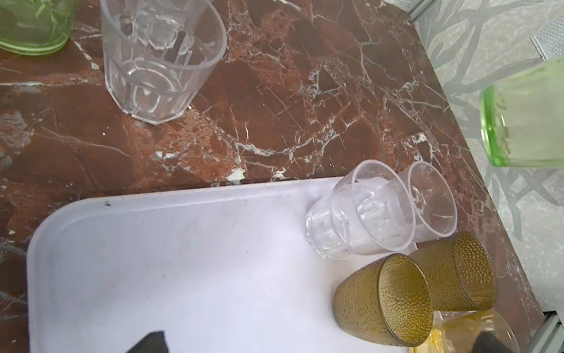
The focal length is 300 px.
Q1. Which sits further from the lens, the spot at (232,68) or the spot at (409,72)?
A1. The spot at (409,72) is deeper.

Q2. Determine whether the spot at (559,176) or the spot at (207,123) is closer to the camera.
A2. The spot at (207,123) is closest.

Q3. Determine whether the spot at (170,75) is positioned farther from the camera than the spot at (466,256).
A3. No.

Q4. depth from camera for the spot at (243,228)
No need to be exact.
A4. Roughly 12 in.

